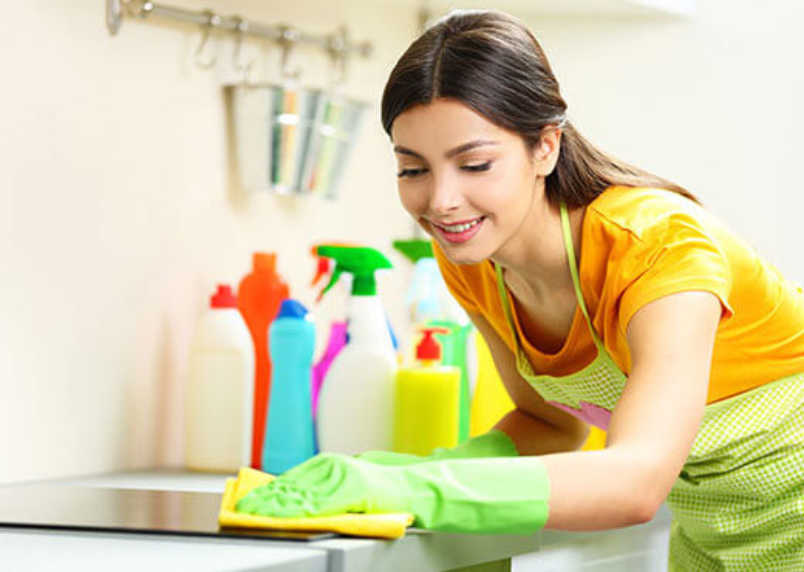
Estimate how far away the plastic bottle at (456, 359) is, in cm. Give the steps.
Edges: (435, 319), (468, 438)
Real size ~ 18.5 cm
Size in pixels = sqrt((468 - 435)**2 + (438 - 319)**2) = 123 px
Focal length ~ 1820 px
Depth = focal length * real size / size in pixels = 1820 * 18.5 / 123 = 273.7 cm
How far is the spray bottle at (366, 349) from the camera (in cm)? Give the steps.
Edges: (353, 245), (356, 454)
Real size ~ 28.9 cm
Size in pixels = sqrt((356 - 353)**2 + (454 - 245)**2) = 209 px
Depth = focal length * real size / size in pixels = 1820 * 28.9 / 209 = 251.7 cm
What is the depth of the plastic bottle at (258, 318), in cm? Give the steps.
Edges: (260, 251), (260, 466)
Real size ~ 31.4 cm
Size in pixels = 466 - 251 = 215 px
Depth = focal length * real size / size in pixels = 1820 * 31.4 / 215 = 265.8 cm
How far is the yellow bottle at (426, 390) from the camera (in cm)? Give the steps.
Edges: (430, 326), (424, 455)
Real size ~ 17.7 cm
Size in pixels = sqrt((430 - 424)**2 + (455 - 326)**2) = 129 px
Depth = focal length * real size / size in pixels = 1820 * 17.7 / 129 = 249.7 cm
